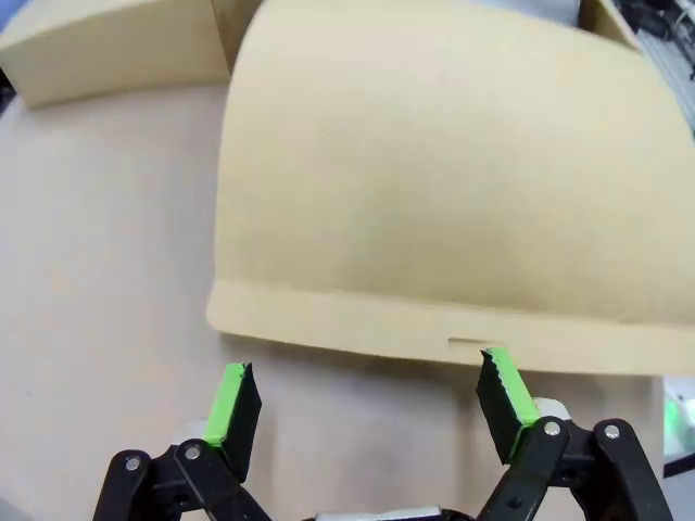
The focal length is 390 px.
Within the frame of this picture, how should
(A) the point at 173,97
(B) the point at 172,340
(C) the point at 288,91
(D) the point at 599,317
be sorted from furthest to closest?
1. (A) the point at 173,97
2. (B) the point at 172,340
3. (C) the point at 288,91
4. (D) the point at 599,317

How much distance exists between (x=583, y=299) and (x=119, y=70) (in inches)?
13.29

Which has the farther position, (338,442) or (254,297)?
(338,442)

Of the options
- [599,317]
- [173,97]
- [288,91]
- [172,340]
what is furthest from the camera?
[173,97]

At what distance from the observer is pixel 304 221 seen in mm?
148

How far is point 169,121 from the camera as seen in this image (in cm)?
26.2

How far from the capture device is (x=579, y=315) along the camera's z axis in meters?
0.139

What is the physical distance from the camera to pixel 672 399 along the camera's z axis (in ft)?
0.558

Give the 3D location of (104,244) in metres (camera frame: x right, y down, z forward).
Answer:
(-0.155, -0.014, 0.219)

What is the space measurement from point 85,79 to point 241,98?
0.688 feet

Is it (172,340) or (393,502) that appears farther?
(172,340)

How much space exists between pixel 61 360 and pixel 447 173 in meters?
0.233

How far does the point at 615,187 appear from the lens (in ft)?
0.445

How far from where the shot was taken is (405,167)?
147 millimetres

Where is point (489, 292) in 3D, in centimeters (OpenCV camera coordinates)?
(5.4, 1.0, 14.2)

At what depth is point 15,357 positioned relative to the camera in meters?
0.186

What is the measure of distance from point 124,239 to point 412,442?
8.06 inches

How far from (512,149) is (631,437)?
0.114m

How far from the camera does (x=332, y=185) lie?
14.9cm

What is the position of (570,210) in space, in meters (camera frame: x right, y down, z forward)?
(0.088, -0.022, 0.136)

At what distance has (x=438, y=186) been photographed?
144 millimetres

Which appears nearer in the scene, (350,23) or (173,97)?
(350,23)

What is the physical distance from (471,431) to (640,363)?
0.088m
